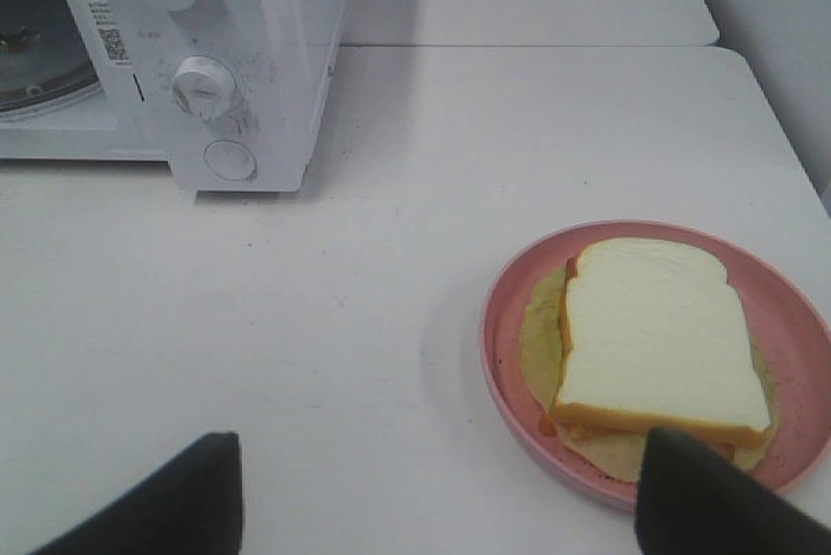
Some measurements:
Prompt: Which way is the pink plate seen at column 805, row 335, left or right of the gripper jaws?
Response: Right

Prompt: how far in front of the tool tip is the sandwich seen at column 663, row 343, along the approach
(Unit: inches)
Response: Roughly 9.5 inches

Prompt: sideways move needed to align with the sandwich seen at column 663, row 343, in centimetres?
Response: Right by 12.8 centimetres

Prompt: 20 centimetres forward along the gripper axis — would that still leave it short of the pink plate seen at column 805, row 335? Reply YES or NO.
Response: YES

